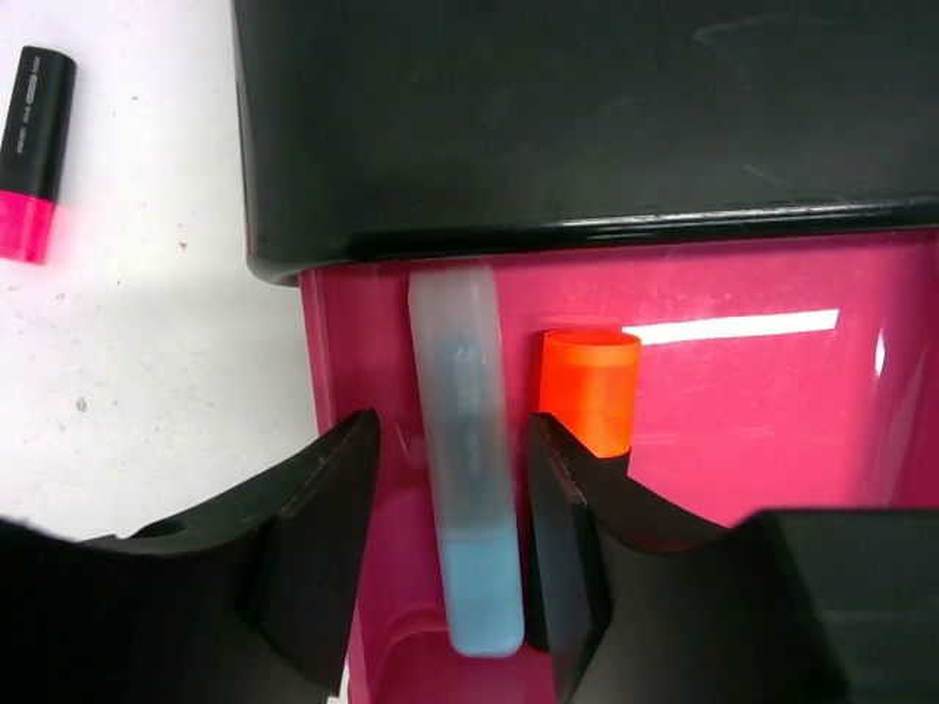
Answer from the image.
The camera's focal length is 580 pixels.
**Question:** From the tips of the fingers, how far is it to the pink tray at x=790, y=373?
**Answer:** 0.10 metres.

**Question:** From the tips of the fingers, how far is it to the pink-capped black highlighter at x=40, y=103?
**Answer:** 0.28 metres.

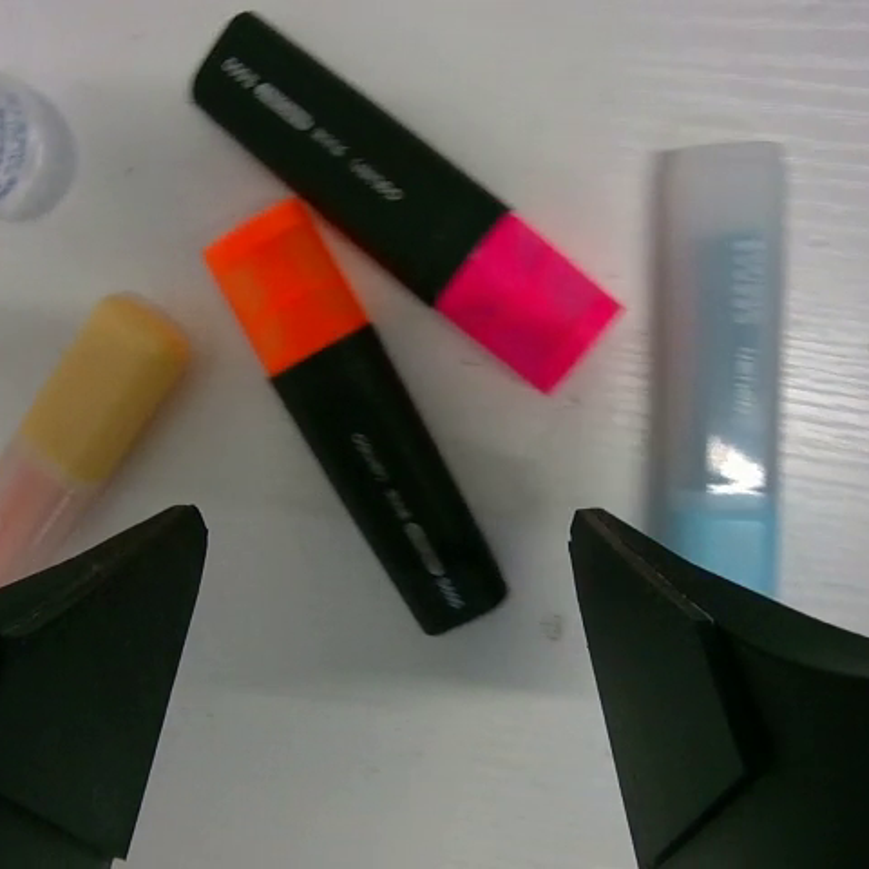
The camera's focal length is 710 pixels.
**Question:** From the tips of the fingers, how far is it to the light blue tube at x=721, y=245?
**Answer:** 0.09 metres.

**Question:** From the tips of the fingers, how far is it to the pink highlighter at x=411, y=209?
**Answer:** 0.07 metres.

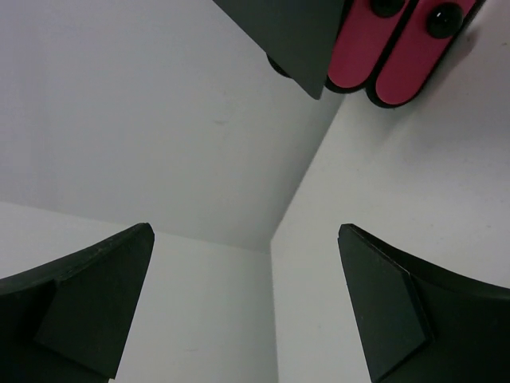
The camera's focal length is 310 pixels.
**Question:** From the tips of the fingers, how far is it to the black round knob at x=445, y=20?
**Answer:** 0.28 metres.

